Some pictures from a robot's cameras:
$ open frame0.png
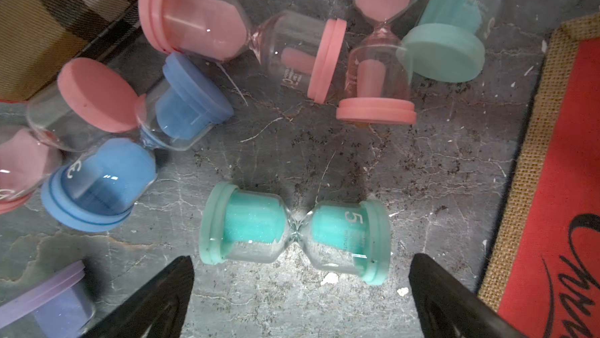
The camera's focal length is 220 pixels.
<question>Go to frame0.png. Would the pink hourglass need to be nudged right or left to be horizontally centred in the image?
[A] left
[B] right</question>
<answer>B</answer>
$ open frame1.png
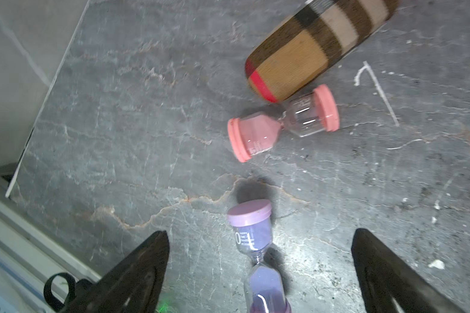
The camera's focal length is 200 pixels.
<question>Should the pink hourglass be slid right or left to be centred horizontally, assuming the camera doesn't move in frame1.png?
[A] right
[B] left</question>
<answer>B</answer>
